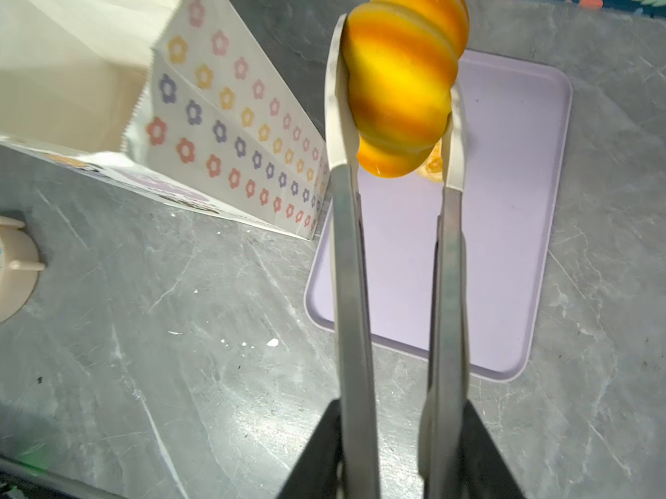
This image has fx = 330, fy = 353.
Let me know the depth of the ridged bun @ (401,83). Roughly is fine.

115 mm

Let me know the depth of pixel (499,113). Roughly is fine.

393 mm

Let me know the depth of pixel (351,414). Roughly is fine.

74 mm

